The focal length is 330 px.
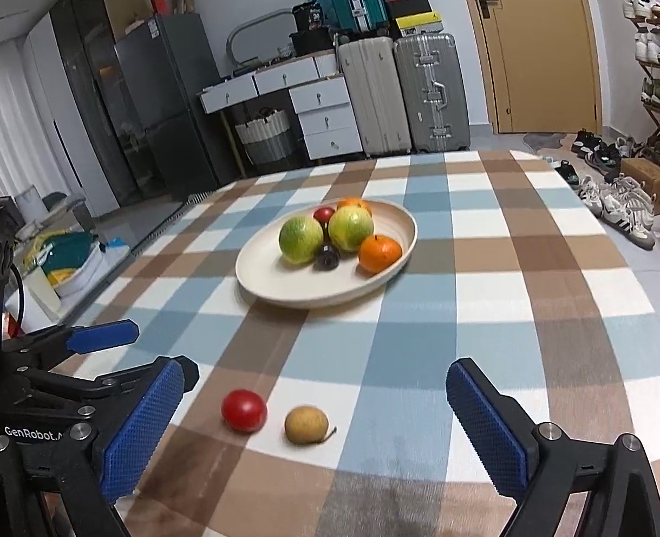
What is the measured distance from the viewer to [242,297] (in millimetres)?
345

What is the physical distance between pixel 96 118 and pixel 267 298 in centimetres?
310.0

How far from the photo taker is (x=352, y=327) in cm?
27.3

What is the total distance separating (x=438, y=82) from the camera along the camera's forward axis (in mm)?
1508

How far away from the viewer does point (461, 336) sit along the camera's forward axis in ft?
0.77

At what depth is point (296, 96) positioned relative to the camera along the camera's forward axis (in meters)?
1.78

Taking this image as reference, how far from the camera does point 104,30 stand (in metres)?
1.69

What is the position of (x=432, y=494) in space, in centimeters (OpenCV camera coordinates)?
(5.8, 12.4, 14.6)

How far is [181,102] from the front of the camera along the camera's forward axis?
6.217 ft

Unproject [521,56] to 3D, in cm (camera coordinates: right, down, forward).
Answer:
(130.3, -141.7, 161.7)

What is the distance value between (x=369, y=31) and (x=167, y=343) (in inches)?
74.35

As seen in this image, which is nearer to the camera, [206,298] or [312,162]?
[206,298]

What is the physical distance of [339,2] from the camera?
140.9 cm

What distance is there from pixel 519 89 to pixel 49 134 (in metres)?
4.29

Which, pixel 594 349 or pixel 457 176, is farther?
pixel 457 176

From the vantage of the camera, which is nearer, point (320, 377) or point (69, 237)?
point (320, 377)

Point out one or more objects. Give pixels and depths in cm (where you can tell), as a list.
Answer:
- small brown fruit (306, 425): 18.2 cm
- cream plate (278, 289)
- red tomato (244, 411): 20.0 cm

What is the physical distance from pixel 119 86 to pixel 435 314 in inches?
114.89
